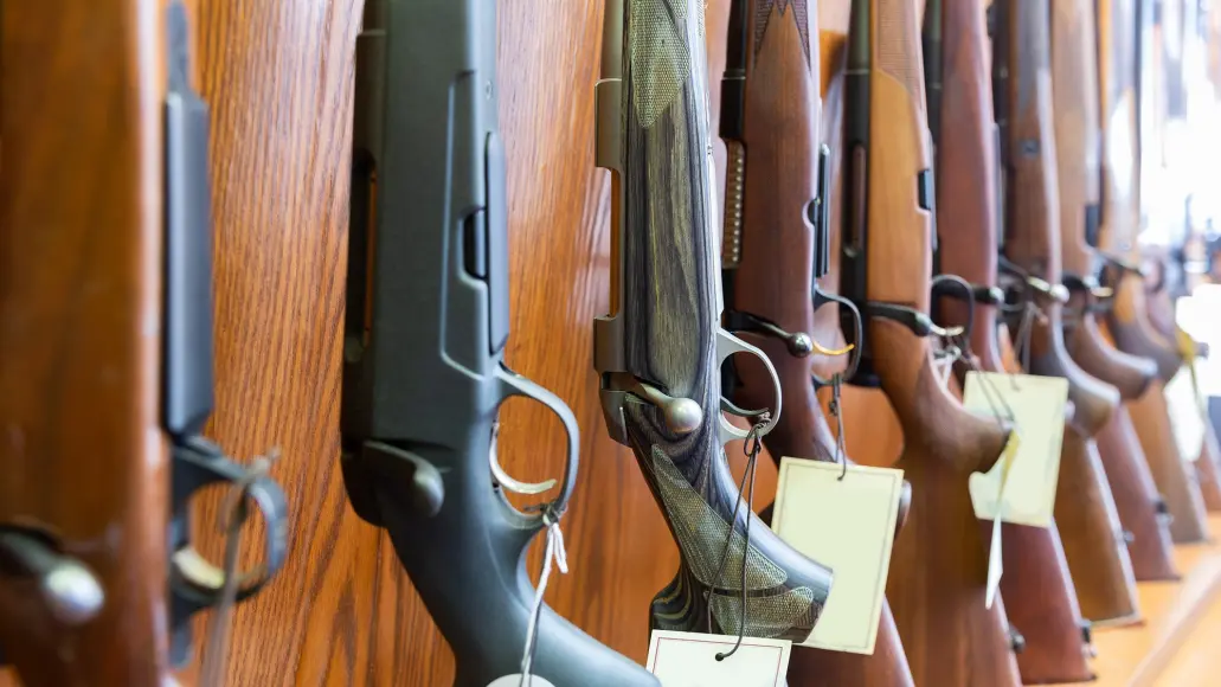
A ruler laid along the cream colored hang tag at (842, 540) would read about 94 millimeters.
The span of the tag string at (746, 547) along its longest direction is 109 millimeters.
Width-wise, the cream colored hang tag at (842, 540) comes in at 50 millimeters.
Going straight from the cream colored hang tag at (842, 540) to the tag string at (746, 547) covers 108 millimeters.
